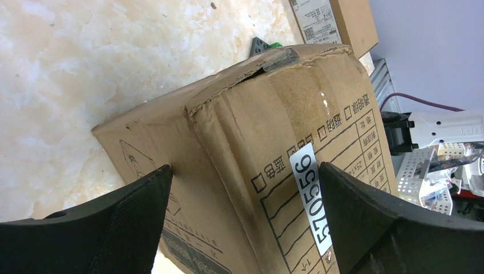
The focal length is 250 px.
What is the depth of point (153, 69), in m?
0.325
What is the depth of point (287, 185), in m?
0.132
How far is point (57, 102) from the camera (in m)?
0.261
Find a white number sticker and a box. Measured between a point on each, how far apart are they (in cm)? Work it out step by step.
White number sticker: pixel (303, 159), depth: about 13.9 cm
Box: pixel (335, 21), depth: about 45.3 cm
Offset across the image: about 26.2 cm
Depth offset = 45.3 - 13.9 = 31.4 cm
Distance = sqrt(offset across the image^2 + depth offset^2) = sqrt(26.2^2 + 31.4^2) = 40.9 cm
